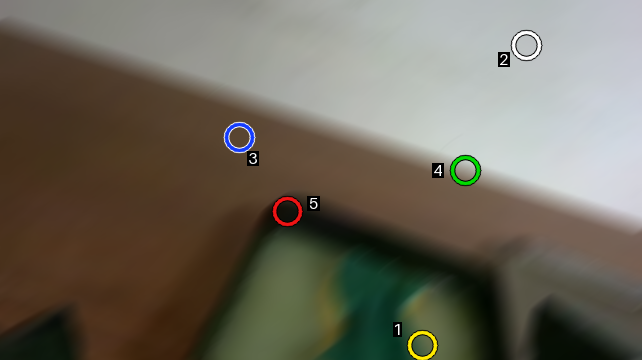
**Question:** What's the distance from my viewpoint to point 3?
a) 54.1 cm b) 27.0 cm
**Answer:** a

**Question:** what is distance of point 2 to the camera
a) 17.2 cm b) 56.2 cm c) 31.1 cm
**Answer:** b

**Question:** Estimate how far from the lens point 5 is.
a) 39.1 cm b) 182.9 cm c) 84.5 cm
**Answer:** a

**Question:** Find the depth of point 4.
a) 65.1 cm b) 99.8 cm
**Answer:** a

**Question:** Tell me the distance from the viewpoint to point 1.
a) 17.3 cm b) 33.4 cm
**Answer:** b

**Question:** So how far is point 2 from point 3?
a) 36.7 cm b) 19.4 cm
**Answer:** a

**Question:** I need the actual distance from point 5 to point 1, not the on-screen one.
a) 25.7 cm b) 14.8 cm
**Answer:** b

